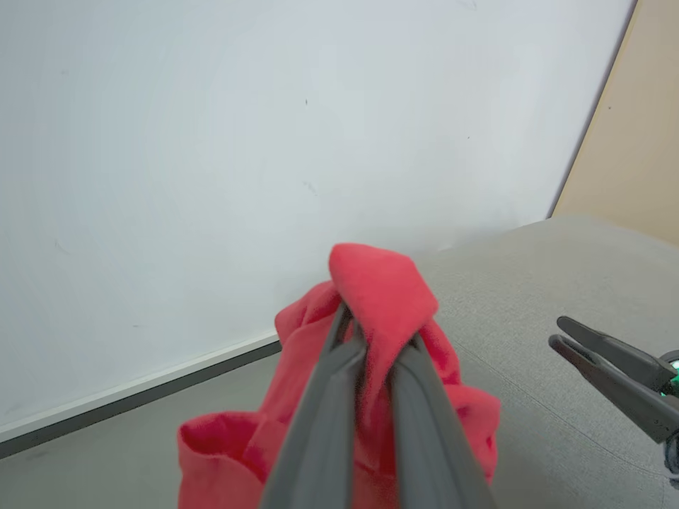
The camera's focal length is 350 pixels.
<question>Looking at this photo, is the spot at pixel (184, 226) or the spot at pixel (93, 26) farther from where the picture was taken?</question>
<answer>spot at pixel (184, 226)</answer>
<question>Could you estimate how far the grey seat at (583, 283) is from the camera in m? Number only.</question>
<answer>0.663</answer>
<question>The spot at pixel (450, 179) — depth in m? Number only.</question>
<answer>1.035</answer>
<question>Camera-wise, the spot at pixel (646, 55) or the spot at pixel (253, 130), which is closer?</question>
<answer>spot at pixel (253, 130)</answer>
<question>how much deeper in the frame is the spot at pixel (28, 293) than the spot at pixel (537, 488)
(in m) Number only.</question>
<answer>0.126</answer>
<question>Estimate the true distance between the spot at pixel (253, 130) and the grey seat at (583, 283). (in m) Number only.</question>
<answer>0.710</answer>
